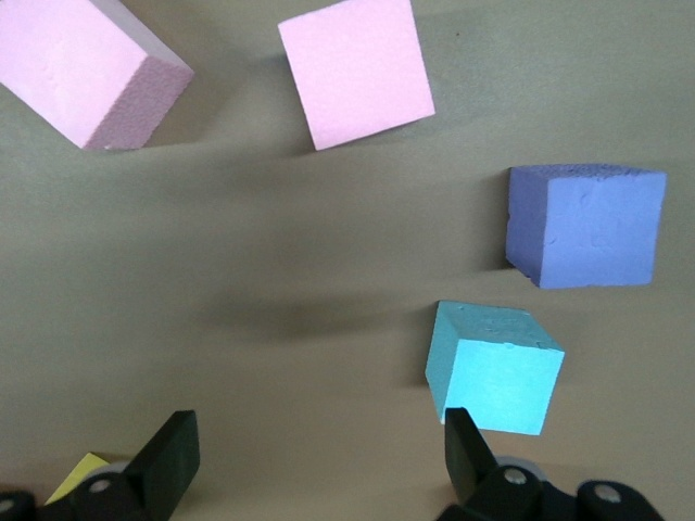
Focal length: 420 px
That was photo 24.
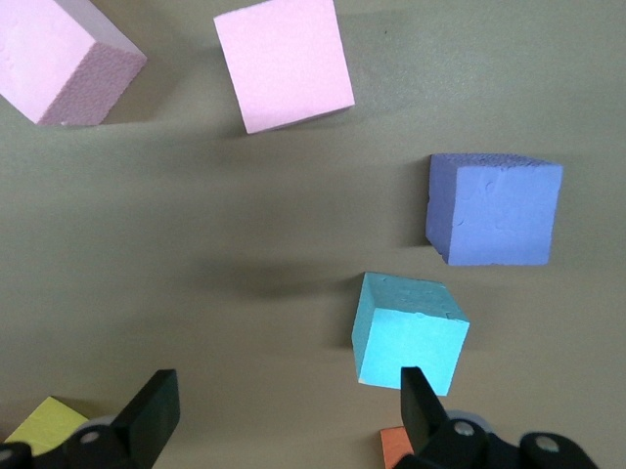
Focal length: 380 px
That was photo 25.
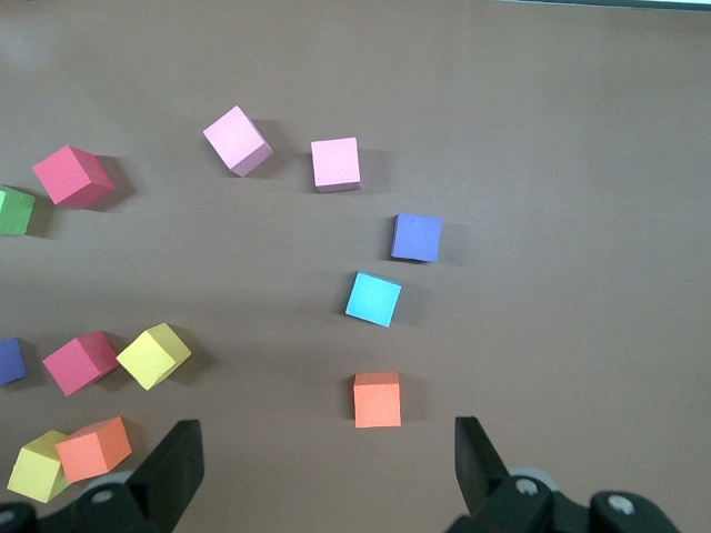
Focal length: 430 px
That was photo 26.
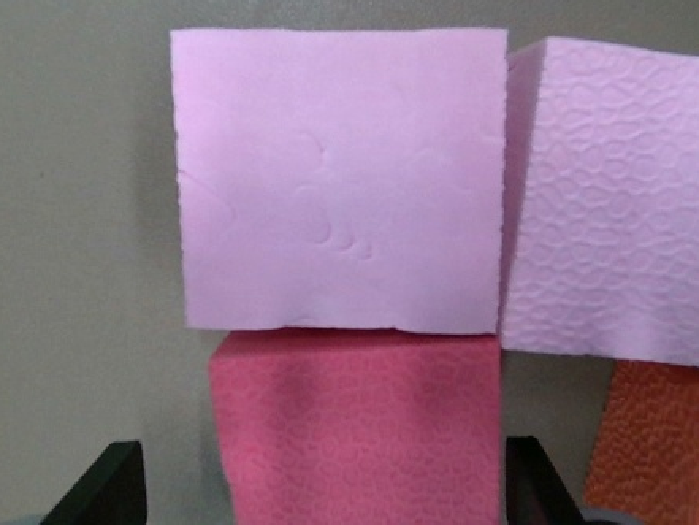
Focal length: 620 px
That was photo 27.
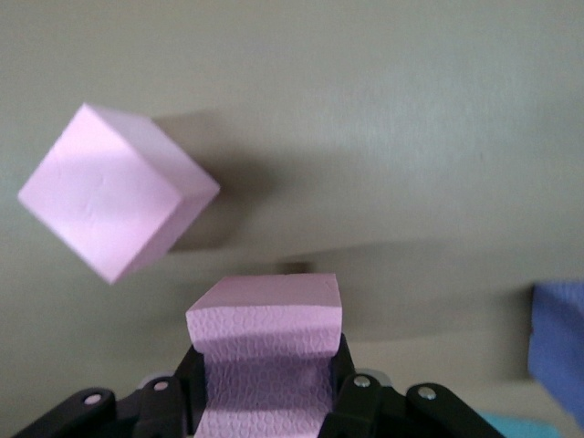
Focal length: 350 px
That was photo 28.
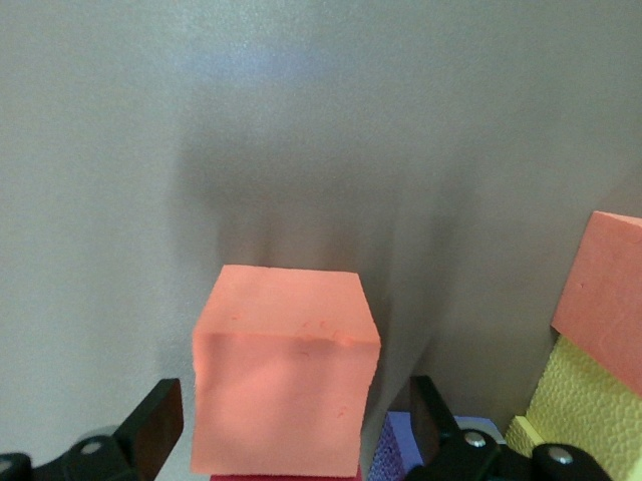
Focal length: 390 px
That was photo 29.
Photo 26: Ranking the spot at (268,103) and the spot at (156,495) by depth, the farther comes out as the spot at (268,103).
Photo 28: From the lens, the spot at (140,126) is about 19.7 centimeters away.
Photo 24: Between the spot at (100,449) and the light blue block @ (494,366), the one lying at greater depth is the spot at (100,449).
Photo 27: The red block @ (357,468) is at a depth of 13.1 centimeters.
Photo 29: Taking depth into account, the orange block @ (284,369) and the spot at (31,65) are 14.7 centimeters apart.
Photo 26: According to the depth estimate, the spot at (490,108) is 62.0 centimeters from the camera.
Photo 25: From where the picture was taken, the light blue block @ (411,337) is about 24.1 centimeters away.
